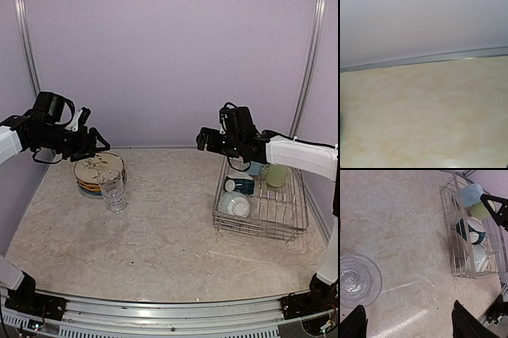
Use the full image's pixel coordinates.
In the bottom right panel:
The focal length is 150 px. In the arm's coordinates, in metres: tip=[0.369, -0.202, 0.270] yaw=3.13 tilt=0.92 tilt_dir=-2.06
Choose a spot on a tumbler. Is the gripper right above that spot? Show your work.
Tumbler: at (354, 280)
Spot straight below the gripper: (350, 293)
Gap right in the image ~ 0.008 m
Gap up in the image ~ 0.031 m
Image right, in the arm's axes = (cos(yaw), sin(yaw)) = (cos(3.13), sin(3.13)) = (-1.000, 0.012)
Image up, in the arm's axes = (-sin(yaw), cos(yaw)) = (-0.012, -1.000)
Move = gap right * image right + gap up * image up = 0.008 * (-1.000, 0.012) + 0.031 * (-0.012, -1.000) = (-0.008, -0.031) m
New position = tip + move = (0.369, -0.202) + (-0.008, -0.031) = (0.361, -0.233) m
Length of the move = sqrt((-0.008)**2 + (-0.031)**2) = 0.032 m
Lined up (within 0.02 m)? 0.032 >= 0.02, so no
